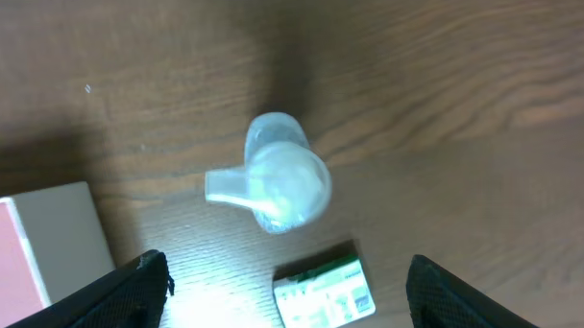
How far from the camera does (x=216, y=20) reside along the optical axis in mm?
291

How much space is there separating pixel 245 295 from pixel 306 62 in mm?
237

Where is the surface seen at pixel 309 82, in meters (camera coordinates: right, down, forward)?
(0.017, -0.080, 0.304)

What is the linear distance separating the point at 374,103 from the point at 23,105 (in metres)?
0.328

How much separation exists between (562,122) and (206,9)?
0.387 metres

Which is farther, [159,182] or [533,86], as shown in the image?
[533,86]

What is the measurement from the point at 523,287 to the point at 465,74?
0.239m

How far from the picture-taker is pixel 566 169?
342 mm

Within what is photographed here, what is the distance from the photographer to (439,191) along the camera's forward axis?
32.5 centimetres

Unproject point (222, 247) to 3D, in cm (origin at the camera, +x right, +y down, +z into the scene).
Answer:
(-6.8, 8.2, 30.1)

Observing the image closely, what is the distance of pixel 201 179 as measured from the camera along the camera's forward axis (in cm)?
29.6

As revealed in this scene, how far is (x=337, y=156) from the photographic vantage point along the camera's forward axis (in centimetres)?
31.1

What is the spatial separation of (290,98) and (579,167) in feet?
1.059

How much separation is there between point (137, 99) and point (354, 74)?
8.22 inches

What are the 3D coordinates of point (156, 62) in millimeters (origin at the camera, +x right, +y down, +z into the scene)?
(-127, -94, 286)

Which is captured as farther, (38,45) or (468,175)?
(468,175)

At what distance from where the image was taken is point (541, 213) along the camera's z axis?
34.0 centimetres

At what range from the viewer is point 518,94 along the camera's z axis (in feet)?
1.087

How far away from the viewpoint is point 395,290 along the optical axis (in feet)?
1.063

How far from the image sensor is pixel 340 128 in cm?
31.0

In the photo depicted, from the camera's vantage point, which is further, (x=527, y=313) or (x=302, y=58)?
(x=527, y=313)
